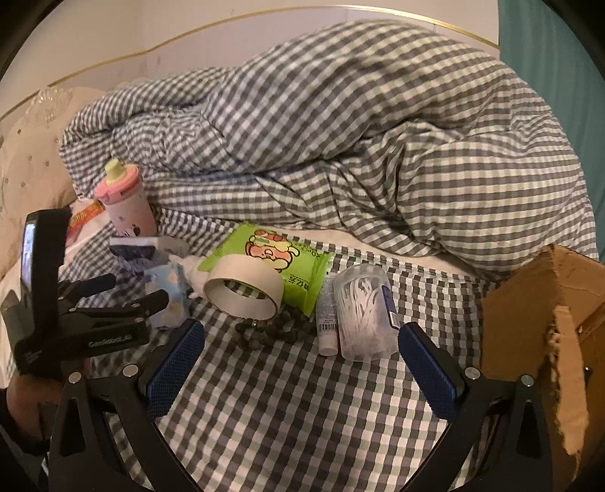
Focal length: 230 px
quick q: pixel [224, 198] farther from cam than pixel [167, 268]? yes
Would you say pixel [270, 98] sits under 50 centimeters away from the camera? yes
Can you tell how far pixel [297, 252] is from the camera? approximately 28.7 centimeters
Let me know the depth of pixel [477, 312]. approximately 22.9 centimeters
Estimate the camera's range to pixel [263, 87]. approximately 22.6 centimeters
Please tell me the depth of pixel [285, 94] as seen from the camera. approximately 22.7 centimeters
